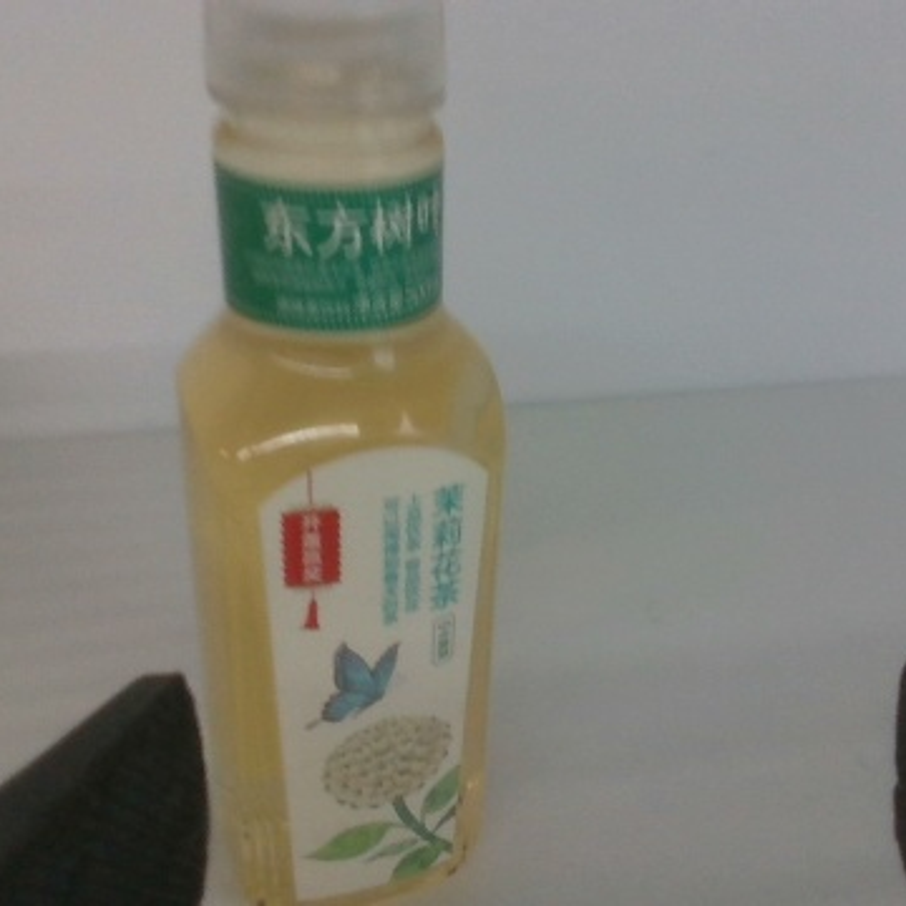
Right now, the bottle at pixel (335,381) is 106 millimetres from the gripper tips.
